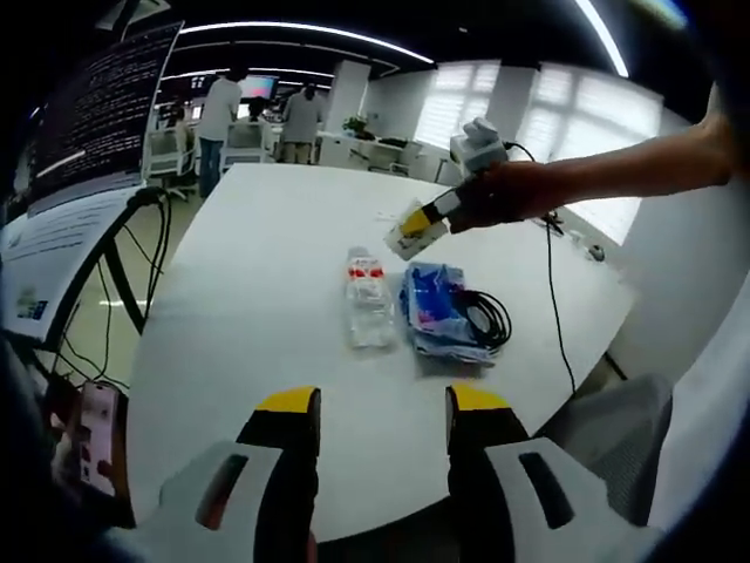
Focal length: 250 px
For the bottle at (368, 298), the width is 5.9 centimetres.
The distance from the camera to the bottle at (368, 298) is 30.3 centimetres.
